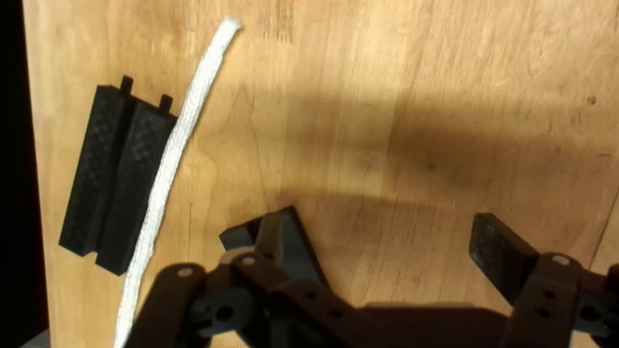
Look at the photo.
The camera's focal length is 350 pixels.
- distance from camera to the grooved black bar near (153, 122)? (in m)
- 0.28 metres
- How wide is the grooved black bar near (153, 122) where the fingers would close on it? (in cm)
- 3 centimetres
